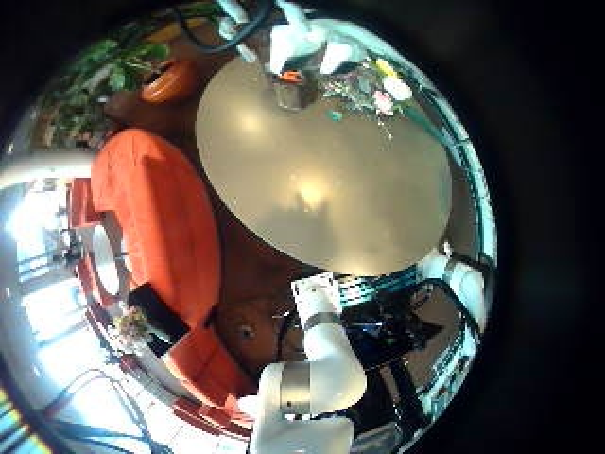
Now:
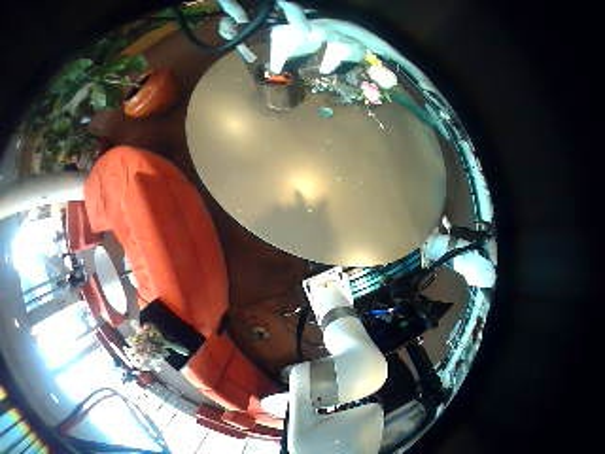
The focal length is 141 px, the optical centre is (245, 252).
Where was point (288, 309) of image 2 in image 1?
[276, 311]
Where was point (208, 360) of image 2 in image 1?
[191, 351]
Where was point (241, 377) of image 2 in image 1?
[221, 373]
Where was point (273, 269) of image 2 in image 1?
[267, 270]
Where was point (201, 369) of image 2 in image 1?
[182, 359]
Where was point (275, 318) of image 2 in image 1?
[262, 319]
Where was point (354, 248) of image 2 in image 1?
[348, 256]
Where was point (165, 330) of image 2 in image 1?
[151, 314]
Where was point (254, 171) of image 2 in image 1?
[257, 166]
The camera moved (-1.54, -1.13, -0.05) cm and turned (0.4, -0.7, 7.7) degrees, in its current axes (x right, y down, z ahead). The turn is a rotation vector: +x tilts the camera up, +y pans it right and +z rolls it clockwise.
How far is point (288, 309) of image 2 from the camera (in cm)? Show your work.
Match in image 1: (276, 311)
Lens distortion: small
With the camera's turn undone = (276, 311) rotated by (-0.4, 0.7, -7.7) degrees = (286, 308)
Shift in x = 286 - 288 = -2 px, too small to triangulate
Estimated depth ≈ 116.2 cm
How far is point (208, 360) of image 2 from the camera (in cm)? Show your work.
Match in image 1: (191, 351)
Lens distortion: too large to triangulate
Estimated depth ≈ 104.3 cm
